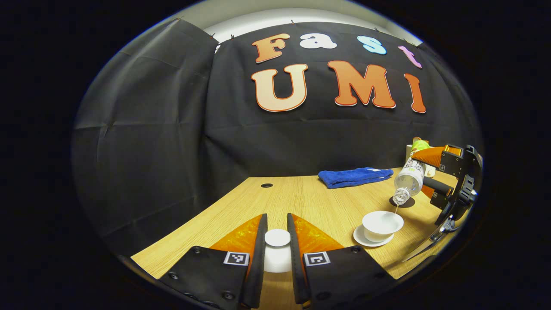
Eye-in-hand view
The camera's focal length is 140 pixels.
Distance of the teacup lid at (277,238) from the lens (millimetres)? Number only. 98
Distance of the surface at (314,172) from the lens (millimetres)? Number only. 738
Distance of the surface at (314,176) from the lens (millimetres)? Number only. 741
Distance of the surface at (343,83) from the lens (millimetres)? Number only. 567
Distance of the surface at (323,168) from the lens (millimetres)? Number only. 720
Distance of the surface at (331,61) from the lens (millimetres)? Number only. 541
